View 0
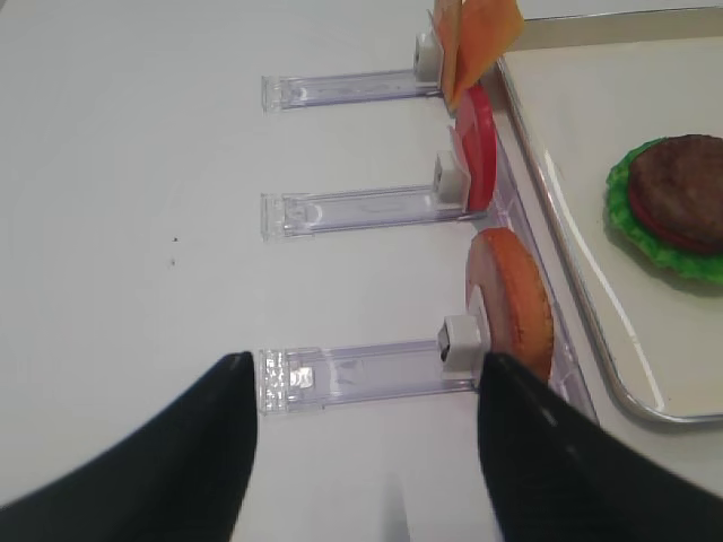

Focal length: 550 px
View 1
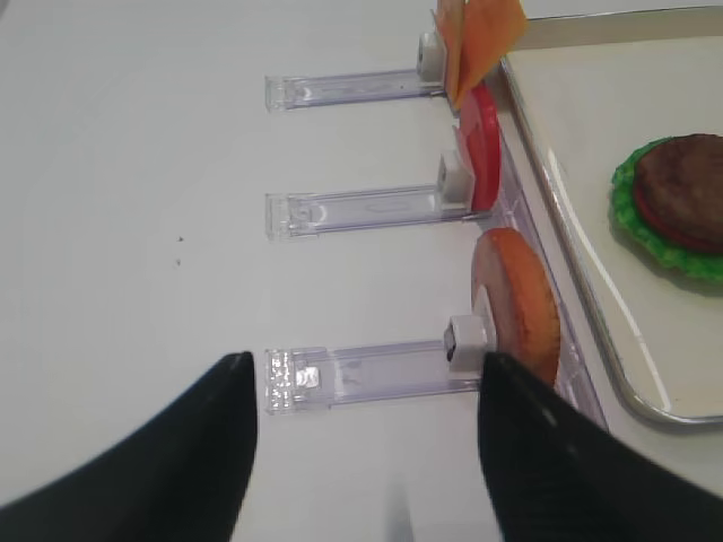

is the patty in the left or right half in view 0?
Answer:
Right
